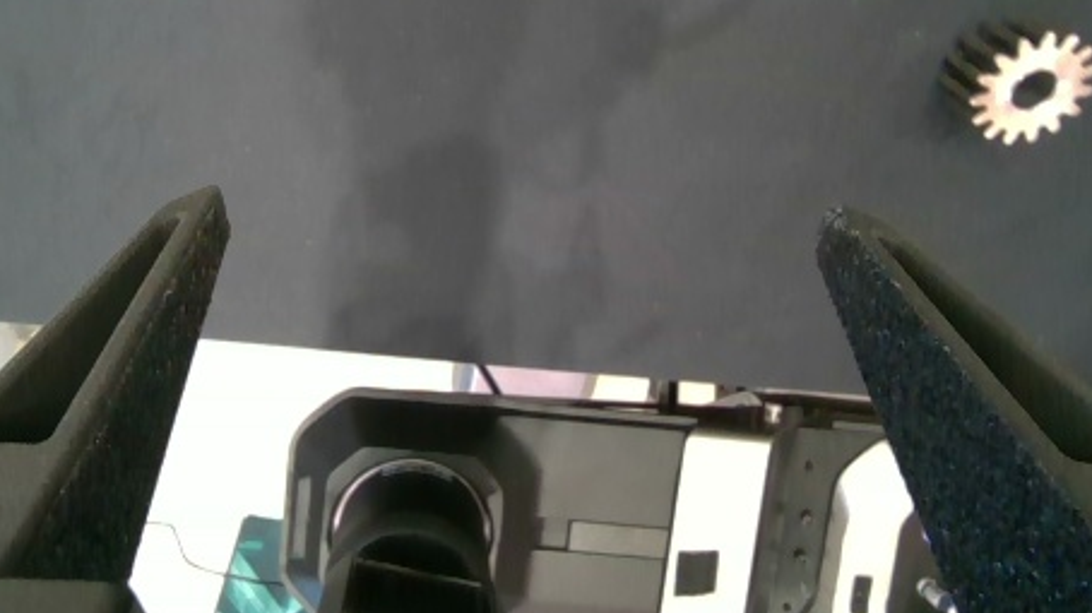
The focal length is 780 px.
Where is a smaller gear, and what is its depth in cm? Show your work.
Pixel: (1021, 68)
Endpoints: (1006, 142), (1029, 26)
Apparent size = √((1029 − 1006)² + (142 − 26)²) = 118 px
True size ≈ 4.2 cm
Distance = focal length × true size ÷ apparent size = 780 × 4.2 ÷ 118 = 27.8 cm
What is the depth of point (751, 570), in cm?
47.8
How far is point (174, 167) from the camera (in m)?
0.333
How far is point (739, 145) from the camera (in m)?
0.322
